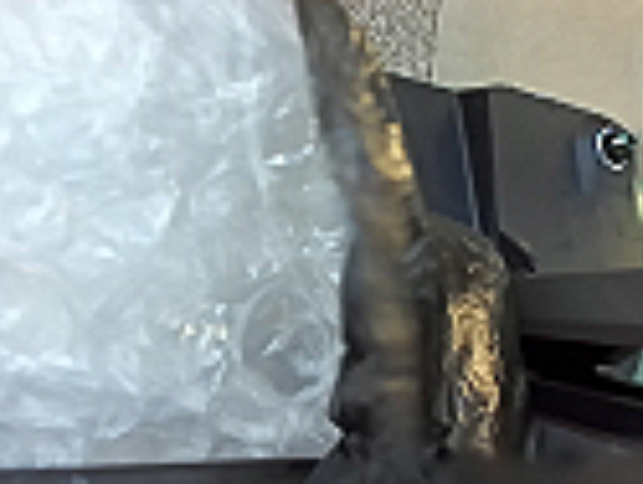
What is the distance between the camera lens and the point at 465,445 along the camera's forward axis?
0.11 m

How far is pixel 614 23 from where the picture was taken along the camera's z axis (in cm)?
104.5

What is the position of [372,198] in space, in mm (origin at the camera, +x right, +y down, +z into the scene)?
(12, -10, 107)

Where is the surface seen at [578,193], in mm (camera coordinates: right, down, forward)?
(308, -59, 564)

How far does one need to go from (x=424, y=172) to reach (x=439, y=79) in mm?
414

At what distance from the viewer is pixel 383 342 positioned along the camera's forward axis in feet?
0.34

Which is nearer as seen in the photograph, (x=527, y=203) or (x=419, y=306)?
(x=419, y=306)

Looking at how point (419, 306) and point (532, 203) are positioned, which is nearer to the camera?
point (419, 306)

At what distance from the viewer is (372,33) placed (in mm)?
836

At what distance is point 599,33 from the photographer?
3.363ft

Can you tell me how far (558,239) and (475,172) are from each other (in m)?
0.12

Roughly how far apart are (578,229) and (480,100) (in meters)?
0.19

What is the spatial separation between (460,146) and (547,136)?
105mm

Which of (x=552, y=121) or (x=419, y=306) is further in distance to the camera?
(x=552, y=121)

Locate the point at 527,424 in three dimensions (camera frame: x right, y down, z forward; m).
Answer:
(0.061, 0.054, 0.139)

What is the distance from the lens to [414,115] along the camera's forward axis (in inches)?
22.20

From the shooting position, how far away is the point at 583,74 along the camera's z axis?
99.3 centimetres

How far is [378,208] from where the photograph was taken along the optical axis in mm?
107

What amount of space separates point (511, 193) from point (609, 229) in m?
0.14

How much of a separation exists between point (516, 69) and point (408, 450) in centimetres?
99.5

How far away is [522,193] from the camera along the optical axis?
53.7 cm
